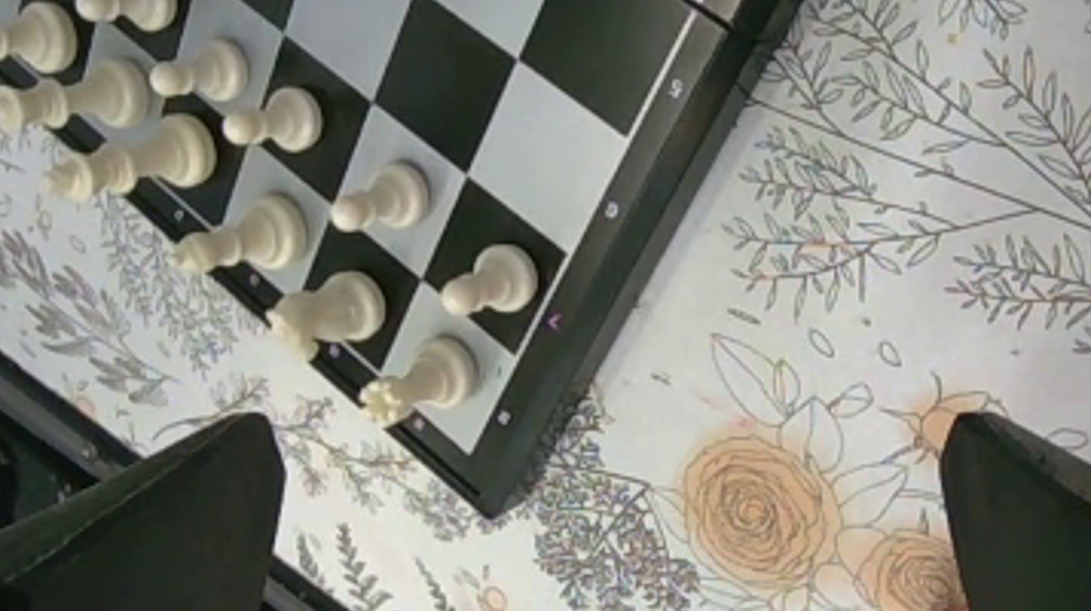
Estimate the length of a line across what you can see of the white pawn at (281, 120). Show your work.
Real size ≈ 2.4 cm
Edge pixels: (224, 120), (322, 120)
Apparent size = 322 − 224 = 98 px
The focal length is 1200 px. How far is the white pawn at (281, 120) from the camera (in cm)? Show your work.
Distance from the camera = focal length × real size ÷ apparent size = 1200 × 2.4 ÷ 98 = 29.4 cm
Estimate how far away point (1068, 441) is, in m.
0.242
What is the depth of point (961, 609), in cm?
26.3
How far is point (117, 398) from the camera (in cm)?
40.1
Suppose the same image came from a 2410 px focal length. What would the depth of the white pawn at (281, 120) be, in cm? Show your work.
Distance from the camera = focal length × real size ÷ apparent size = 2410 × 2.4 ÷ 98 = 59.0 cm
